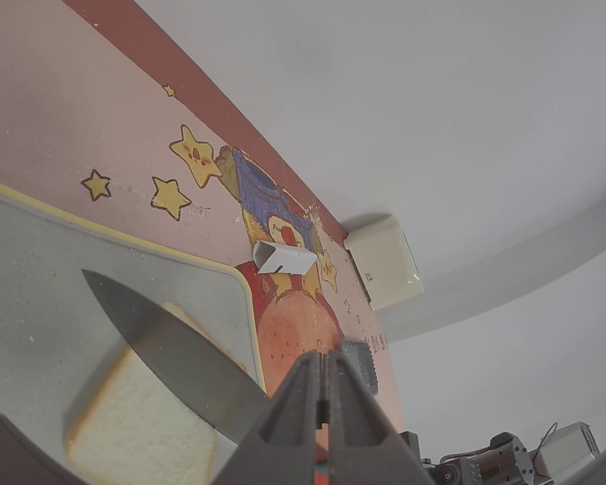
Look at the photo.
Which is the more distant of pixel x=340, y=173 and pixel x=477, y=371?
Pixel x=477, y=371
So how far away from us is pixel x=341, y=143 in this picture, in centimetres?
44.3 cm
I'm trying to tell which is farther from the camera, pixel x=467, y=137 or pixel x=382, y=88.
Pixel x=467, y=137
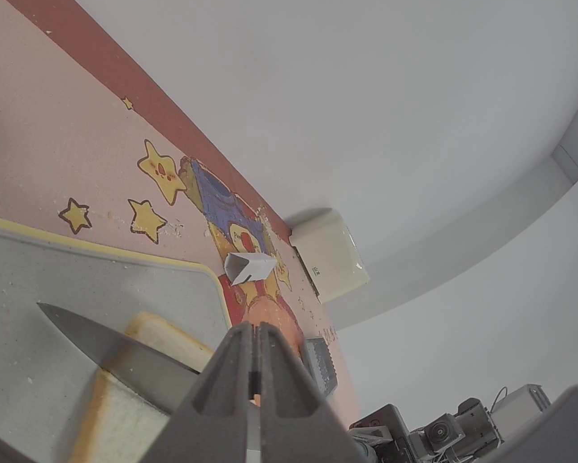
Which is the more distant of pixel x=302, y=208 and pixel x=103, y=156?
Pixel x=302, y=208
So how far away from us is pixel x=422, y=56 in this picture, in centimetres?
36.3 cm
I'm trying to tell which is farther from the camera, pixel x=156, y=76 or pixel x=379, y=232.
Pixel x=379, y=232
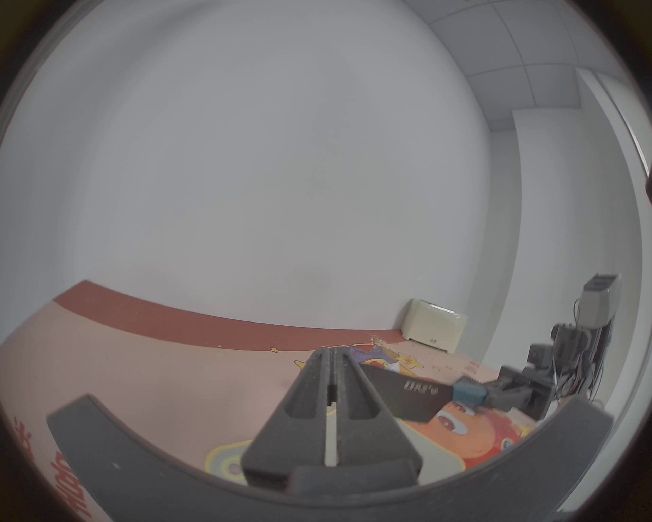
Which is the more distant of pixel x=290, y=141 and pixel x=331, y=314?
Pixel x=331, y=314
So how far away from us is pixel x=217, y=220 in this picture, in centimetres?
32.3 cm
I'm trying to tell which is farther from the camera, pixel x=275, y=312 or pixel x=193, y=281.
Pixel x=275, y=312
